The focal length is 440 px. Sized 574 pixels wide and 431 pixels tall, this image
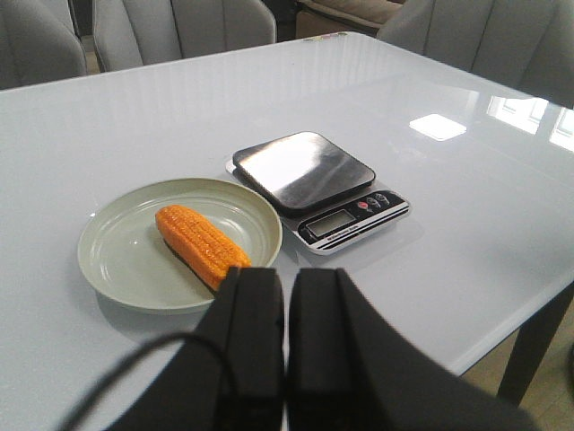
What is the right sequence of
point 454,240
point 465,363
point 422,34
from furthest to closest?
point 422,34, point 454,240, point 465,363

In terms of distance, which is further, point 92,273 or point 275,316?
point 92,273

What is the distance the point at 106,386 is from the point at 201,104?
0.607m

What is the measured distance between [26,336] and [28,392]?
5.4 cm

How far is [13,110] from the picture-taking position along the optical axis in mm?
710

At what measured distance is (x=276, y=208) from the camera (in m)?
0.481

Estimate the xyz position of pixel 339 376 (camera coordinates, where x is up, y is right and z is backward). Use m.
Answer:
(-0.032, 0.009, -0.079)

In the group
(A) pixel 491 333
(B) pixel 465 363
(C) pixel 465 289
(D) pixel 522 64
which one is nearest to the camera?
(B) pixel 465 363

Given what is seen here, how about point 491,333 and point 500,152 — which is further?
point 500,152

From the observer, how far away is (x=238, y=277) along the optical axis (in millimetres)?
105

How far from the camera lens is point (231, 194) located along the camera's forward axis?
1.682 ft

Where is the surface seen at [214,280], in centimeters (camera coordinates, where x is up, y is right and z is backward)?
(-7.4, -6.4, -38.5)

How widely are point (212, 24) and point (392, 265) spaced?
3.197ft

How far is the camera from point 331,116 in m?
0.742

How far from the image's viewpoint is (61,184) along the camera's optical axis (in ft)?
1.808

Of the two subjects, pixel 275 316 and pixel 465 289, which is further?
pixel 465 289

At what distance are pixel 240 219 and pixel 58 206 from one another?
0.706 feet

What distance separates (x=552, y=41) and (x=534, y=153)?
466 millimetres

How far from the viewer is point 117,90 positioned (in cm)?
79.1

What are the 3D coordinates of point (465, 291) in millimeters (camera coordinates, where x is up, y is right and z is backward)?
(-94, 174, -435)

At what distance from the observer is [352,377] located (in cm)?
7.8

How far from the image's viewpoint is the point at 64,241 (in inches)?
18.33

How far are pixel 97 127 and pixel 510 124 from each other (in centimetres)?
66.9
